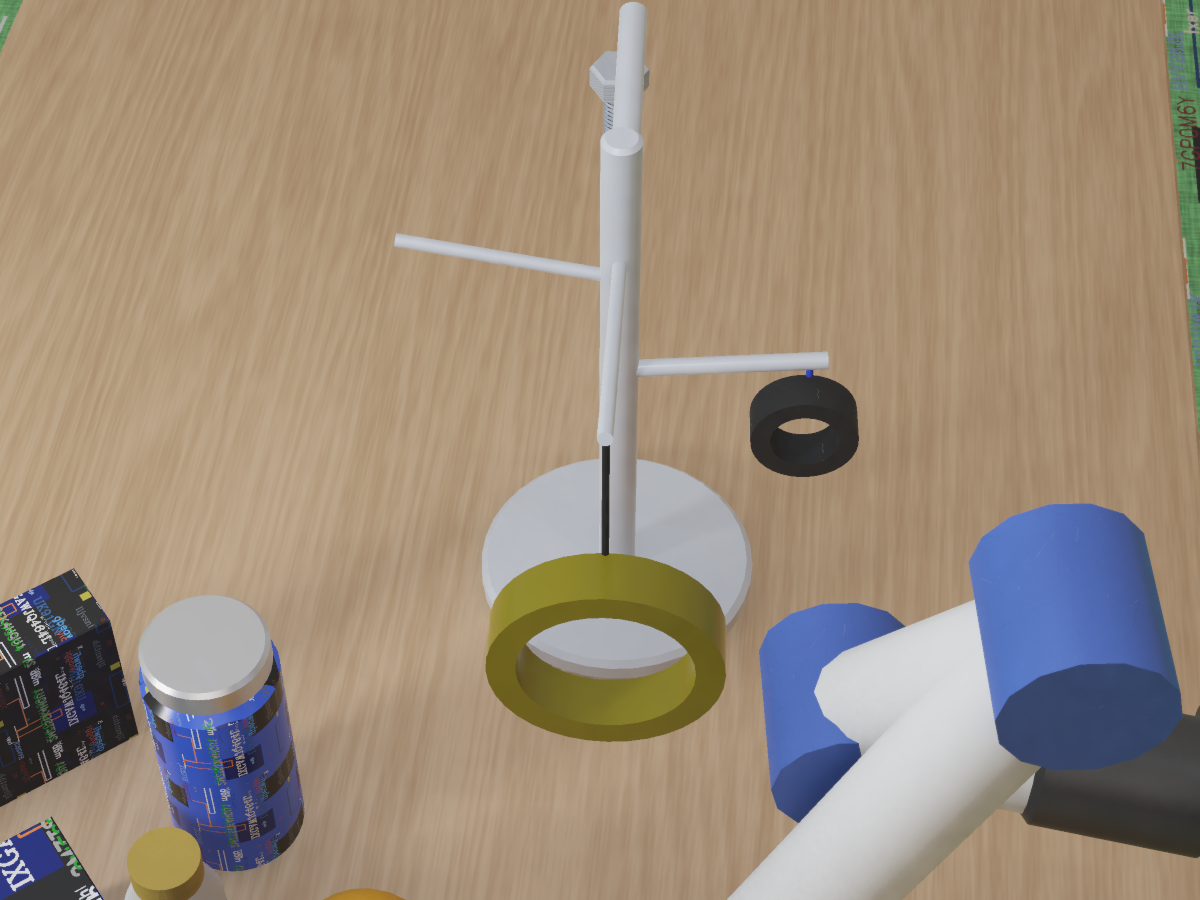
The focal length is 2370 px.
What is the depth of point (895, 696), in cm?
79.8
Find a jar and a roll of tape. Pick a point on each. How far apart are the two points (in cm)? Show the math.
Jar: pixel (222, 730), depth ≈ 100.0 cm
Roll of tape: pixel (611, 598), depth ≈ 95.8 cm
Gap across the image ≈ 17.4 cm
Depth gap = 100.0 − 95.8 = 4.2 cm
Distance = √(gap across the image² + depth gap²) = √(17.4² + 4.2²) = 17.9 cm
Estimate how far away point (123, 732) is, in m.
1.13
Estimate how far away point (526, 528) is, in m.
1.21
